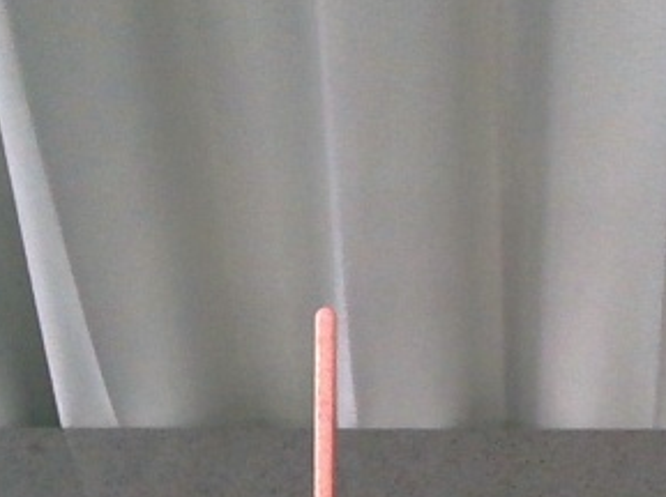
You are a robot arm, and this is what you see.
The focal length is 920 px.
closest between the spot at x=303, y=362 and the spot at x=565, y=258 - the spot at x=565, y=258
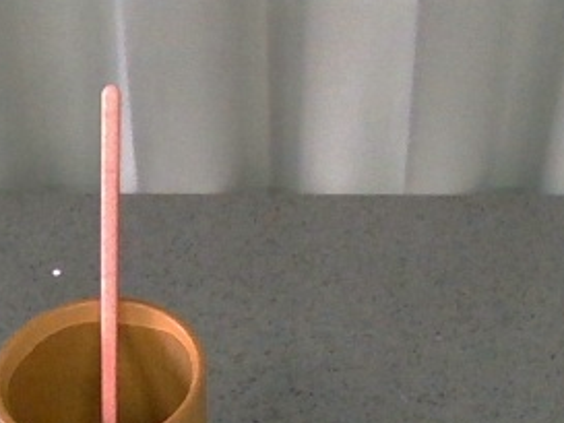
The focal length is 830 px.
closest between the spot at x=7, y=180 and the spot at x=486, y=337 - the spot at x=486, y=337
